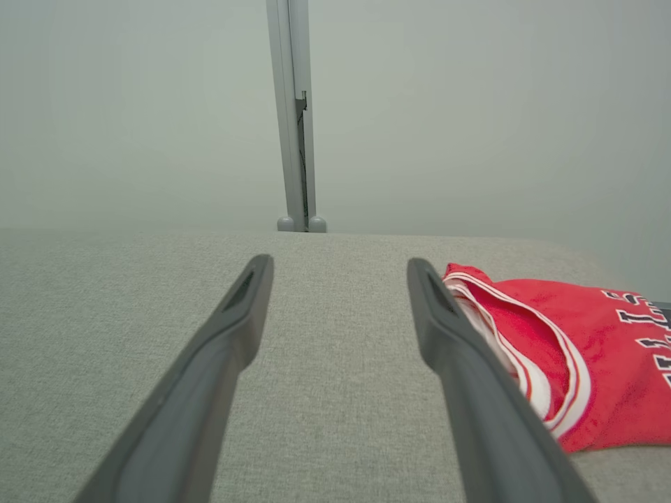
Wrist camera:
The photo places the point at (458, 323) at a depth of 8.0 centimetres.
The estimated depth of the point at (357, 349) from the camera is 27.8 centimetres.
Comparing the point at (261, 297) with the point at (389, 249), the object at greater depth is the point at (389, 249).
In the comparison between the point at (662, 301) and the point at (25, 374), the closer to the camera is the point at (25, 374).
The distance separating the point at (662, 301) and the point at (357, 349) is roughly 90.5 centimetres.
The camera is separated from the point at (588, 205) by 67.1 centimetres.
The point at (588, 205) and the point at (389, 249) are 51.8 centimetres apart.
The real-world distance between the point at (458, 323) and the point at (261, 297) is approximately 5.1 centimetres.
